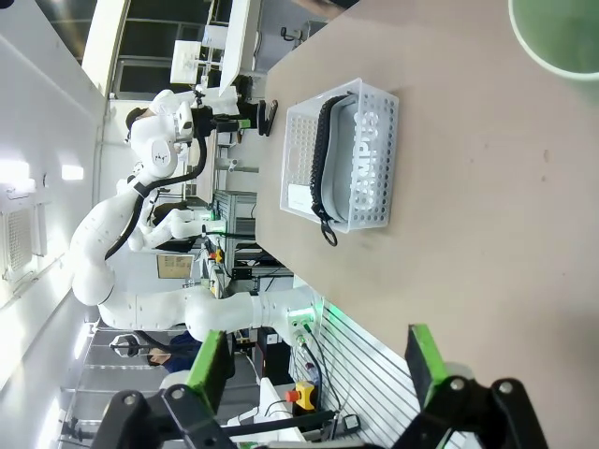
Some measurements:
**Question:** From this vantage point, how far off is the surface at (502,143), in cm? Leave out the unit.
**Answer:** 30.0

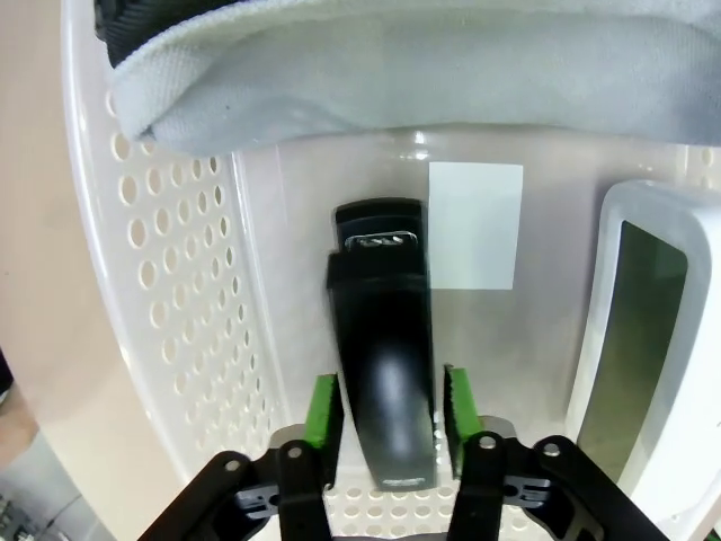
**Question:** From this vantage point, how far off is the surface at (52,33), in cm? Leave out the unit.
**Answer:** 13.4

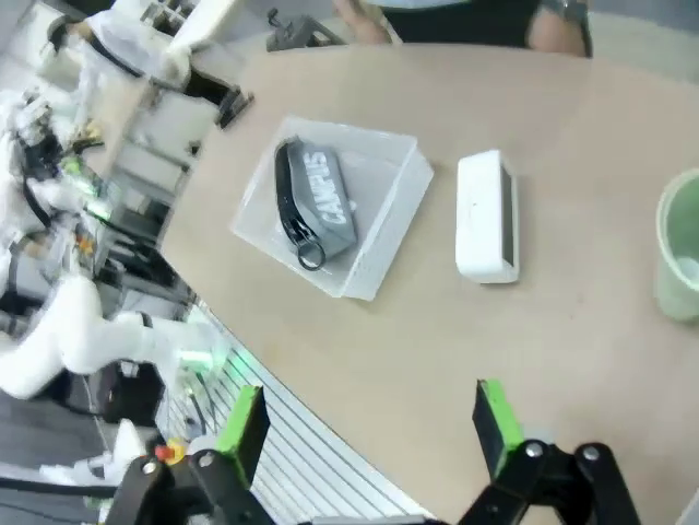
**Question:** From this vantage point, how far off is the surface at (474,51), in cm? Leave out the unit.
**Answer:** 52.5

